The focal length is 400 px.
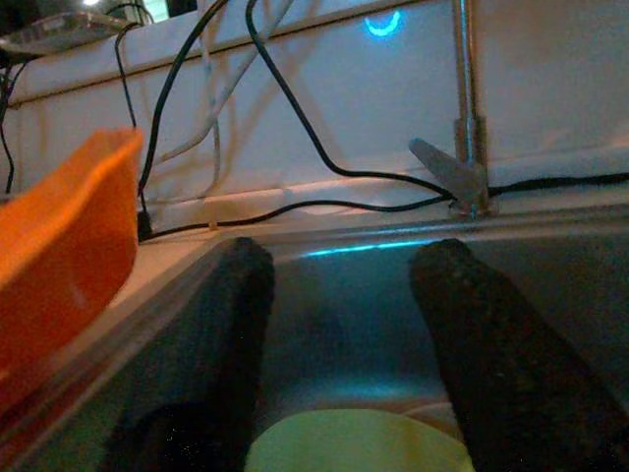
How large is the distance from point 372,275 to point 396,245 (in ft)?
0.123

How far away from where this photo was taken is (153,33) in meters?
0.428

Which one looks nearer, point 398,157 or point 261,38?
point 261,38

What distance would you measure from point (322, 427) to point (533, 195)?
295 millimetres

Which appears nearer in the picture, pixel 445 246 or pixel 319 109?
pixel 445 246

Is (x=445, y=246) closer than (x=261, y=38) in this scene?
Yes

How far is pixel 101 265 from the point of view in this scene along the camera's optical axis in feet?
0.637

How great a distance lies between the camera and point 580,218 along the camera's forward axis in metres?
0.329

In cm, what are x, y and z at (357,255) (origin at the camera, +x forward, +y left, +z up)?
(37.6, -4.0, -2.3)

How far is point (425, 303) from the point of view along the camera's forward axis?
0.304ft

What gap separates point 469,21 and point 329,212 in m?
0.231

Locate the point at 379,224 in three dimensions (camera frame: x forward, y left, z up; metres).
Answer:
(0.402, -0.066, 0.007)

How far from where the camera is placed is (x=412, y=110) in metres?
0.399

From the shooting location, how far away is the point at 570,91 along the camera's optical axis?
0.367 metres

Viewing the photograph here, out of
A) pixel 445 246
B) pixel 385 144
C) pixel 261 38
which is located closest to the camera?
pixel 445 246

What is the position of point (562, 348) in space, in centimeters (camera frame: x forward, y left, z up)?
(6.3, -4.0, -1.9)

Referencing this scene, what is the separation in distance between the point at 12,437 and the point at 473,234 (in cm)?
34.6

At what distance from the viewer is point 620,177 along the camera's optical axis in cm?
36.7

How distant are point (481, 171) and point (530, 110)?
0.331 ft

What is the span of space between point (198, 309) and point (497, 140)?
1.327 ft

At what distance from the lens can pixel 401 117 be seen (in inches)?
15.95

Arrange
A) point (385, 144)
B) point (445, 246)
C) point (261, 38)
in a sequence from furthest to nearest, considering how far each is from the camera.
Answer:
1. point (385, 144)
2. point (261, 38)
3. point (445, 246)

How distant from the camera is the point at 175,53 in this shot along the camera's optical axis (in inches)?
16.76
